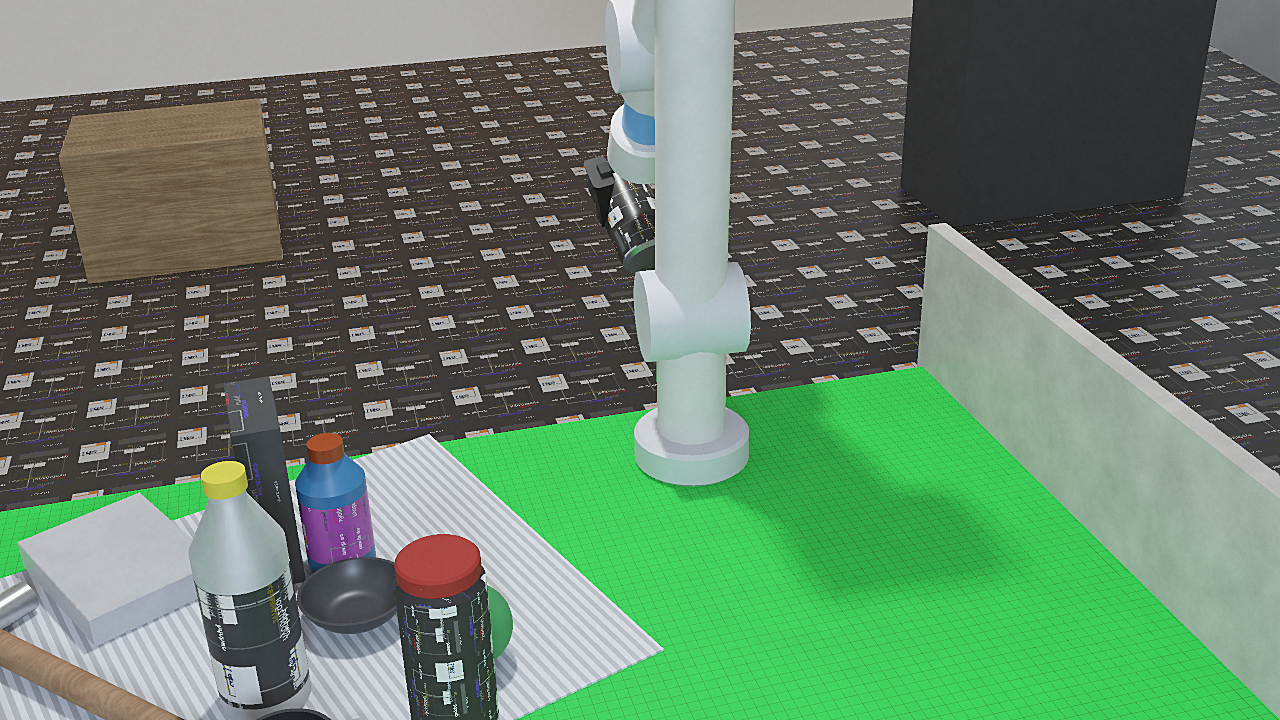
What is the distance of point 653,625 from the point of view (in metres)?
1.101

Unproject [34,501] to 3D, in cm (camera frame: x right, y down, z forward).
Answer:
(-115.9, 27.1, 256.8)

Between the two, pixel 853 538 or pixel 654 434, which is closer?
pixel 853 538

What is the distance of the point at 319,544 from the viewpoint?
45.26 inches

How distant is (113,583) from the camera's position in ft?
3.674

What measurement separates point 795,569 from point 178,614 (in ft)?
1.721

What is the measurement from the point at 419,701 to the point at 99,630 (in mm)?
308

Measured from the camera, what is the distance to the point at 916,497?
125.9 centimetres

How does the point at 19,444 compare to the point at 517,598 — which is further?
the point at 19,444

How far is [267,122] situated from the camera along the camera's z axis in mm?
4701

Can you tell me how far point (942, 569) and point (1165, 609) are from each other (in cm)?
18.1

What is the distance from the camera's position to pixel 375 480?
1304 mm

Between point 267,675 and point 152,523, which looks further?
point 152,523

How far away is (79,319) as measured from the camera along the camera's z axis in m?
3.292

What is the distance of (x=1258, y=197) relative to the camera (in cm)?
383.4

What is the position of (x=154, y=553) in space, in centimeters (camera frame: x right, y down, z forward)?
(-41.9, 16.7, 115.7)

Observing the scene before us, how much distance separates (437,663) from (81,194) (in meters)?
2.815
